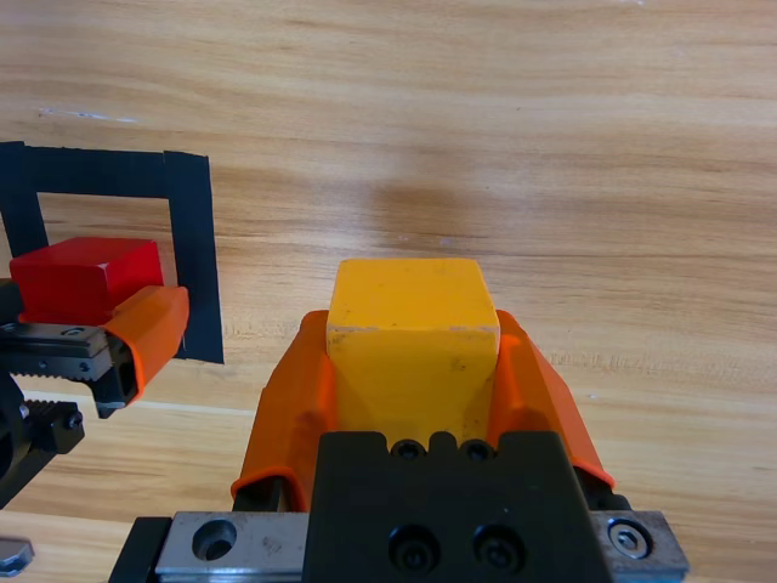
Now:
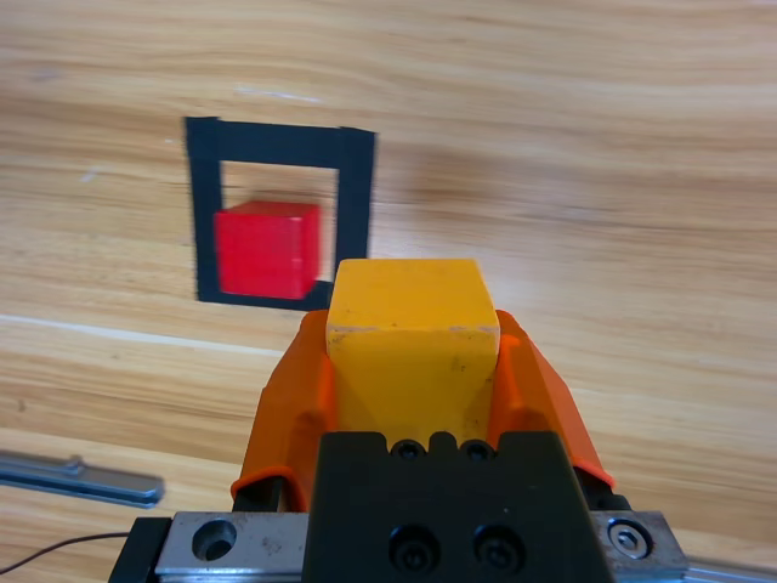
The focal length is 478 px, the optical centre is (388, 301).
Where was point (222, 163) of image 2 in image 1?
[37, 195]
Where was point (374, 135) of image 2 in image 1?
[207, 159]
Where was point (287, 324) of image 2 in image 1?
hidden
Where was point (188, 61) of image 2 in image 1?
out of view
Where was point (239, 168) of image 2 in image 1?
[57, 200]
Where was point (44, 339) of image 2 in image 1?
out of view
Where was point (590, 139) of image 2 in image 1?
[449, 158]
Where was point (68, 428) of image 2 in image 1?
out of view
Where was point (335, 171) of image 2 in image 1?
[166, 202]
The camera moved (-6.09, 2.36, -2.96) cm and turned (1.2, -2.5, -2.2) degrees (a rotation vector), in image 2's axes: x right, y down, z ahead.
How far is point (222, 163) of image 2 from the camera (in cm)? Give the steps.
Same point in image 1: (37, 195)
Lens distortion: small
With the camera's turn undone = (37, 195) rotated by (-1.2, 2.5, 2.2) degrees = (74, 196)
Parallax in x = 74 − 222 = -148 px
Pixels from centre = 74 − 388 = -314 px
Depth = (focal length × move right − pixels from centre × move ahead) ÷ parallax = (478 × (-6.09) − (-314) × (-2.96)) ÷ (-148) = (-2911.02 − 929.44) ÷ (-148) = -3840.46 ÷ (-148) = 25.9 cm
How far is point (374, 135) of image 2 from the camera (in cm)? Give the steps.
Same point in image 1: (207, 159)
Lens distortion: small
With the camera's turn undone = (207, 159) rotated by (-1.2, 2.5, 2.2) degrees = (237, 166)
Parallax in x = 237 − 374 = -137 px
Pixels from centre = 237 − 388 = -151 px
Depth = (focal length × move right − pixels from centre × move ahead) ÷ parallax = (478 × (-6.09) − (-151) × (-2.96)) ÷ (-137) = (-2911.02 − 446.96) ÷ (-137) = -3357.98 ÷ (-137) = 24.5 cm
